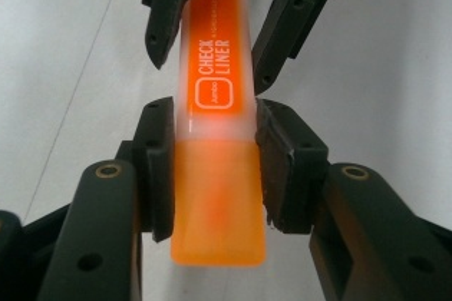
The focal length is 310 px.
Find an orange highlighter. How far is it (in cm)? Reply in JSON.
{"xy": [217, 234], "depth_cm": 8.0}
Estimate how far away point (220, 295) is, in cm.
12.8
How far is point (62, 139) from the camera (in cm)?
14.8
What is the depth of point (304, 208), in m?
0.075
